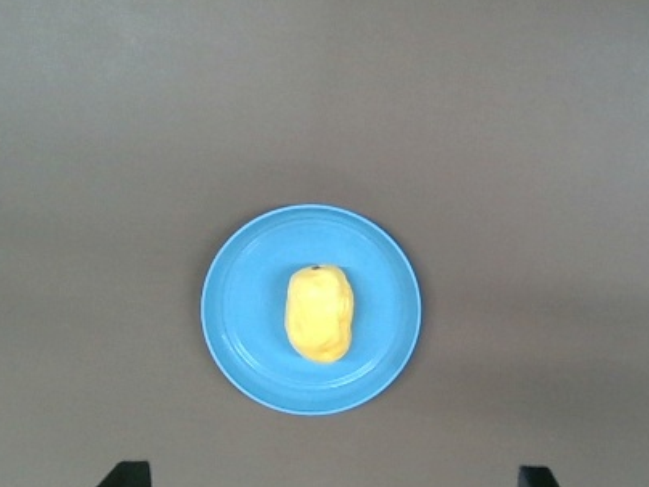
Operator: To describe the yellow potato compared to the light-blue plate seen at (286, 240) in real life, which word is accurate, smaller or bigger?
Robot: smaller
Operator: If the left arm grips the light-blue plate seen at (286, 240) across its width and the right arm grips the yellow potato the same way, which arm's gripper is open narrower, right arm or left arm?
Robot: right arm
